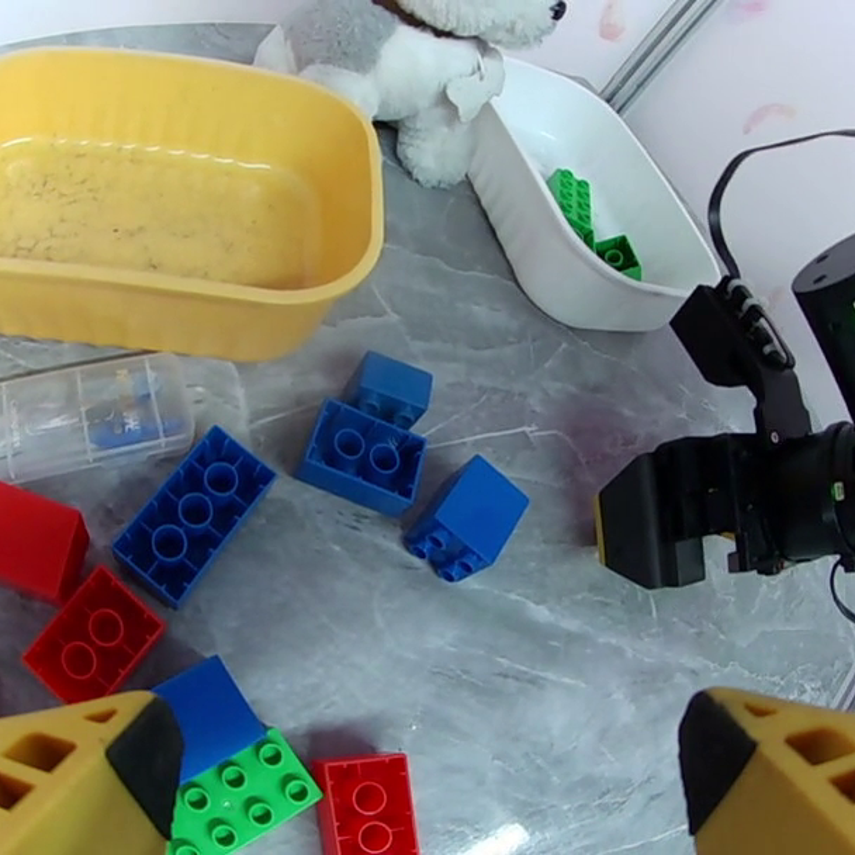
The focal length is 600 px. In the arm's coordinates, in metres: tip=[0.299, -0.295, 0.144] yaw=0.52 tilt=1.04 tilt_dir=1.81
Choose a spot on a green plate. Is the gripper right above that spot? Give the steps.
Green plate: at (246, 796)
Going straight down, the gripper lands at: (282, 726)
Offset right in the picture ≈ -0.016 m
Offset up in the picture ≈ -0.026 m
Picture right, in the arm's axes = (cos(yaw), sin(yaw)) = (cos(0.52), sin(0.52)) = (0.868, 0.497)
Picture up, in the arm's axes = (-sin(yaw), cos(yaw)) = (-0.497, 0.868)
Move = offset right × picture right + offset up × picture up = -0.016 × (0.868, 0.497) + (-0.026) × (-0.497, 0.868) = (-0.001, -0.031) m
New position = tip + move = (0.299, -0.295) + (-0.001, -0.031) = (0.298, -0.326) m
Length of the move = √((-0.001)² + (-0.031)²) = 0.031 m
Lined up (within 0.02 m)? 0.031 ≥ 0.02, so no
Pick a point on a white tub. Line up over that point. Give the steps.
White tub: at (547, 274)
Going straight down, the gripper lands at: (282, 726)
Offset right in the picture ≈ 0.122 m
Offset up in the picture ≈ 0.246 m
Picture right, in the arm's axes = (cos(yaw), sin(yaw)) = (cos(0.52), sin(0.52)) = (0.868, 0.497)
Picture up, in the arm's axes = (-sin(yaw), cos(yaw)) = (-0.497, 0.868)
Move = offset right × picture right + offset up × picture up = 0.122 × (0.868, 0.497) + 0.246 × (-0.497, 0.868) = (-0.016, 0.274) m
New position = tip + move = (0.299, -0.295) + (-0.016, 0.274) = (0.283, -0.021) m
Length of the move = √((-0.016)² + 0.274²) = 0.274 m
Already lined up (within 0.02 m)? 0.274 ≥ 0.02, so no
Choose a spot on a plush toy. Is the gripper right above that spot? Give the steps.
Plush toy: at (409, 63)
Going straight down, the gripper lands at: (282, 726)
Offset right in the picture ≈ 0.004 m
Offset up in the picture ≈ 0.311 m
Picture right, in the arm's axes = (cos(yaw), sin(yaw)) = (cos(0.52), sin(0.52)) = (0.868, 0.497)
Picture up, in the arm's axes = (-sin(yaw), cos(yaw)) = (-0.497, 0.868)
Move = offset right × picture right + offset up × picture up = 0.004 × (0.868, 0.497) + 0.311 × (-0.497, 0.868) = (-0.151, 0.272) m
New position = tip + move = (0.299, -0.295) + (-0.151, 0.272) = (0.148, -0.023) m
Length of the move = √((-0.151)² + 0.272²) = 0.311 m
Lined up (within 0.02 m)? 0.311 ≥ 0.02, so no
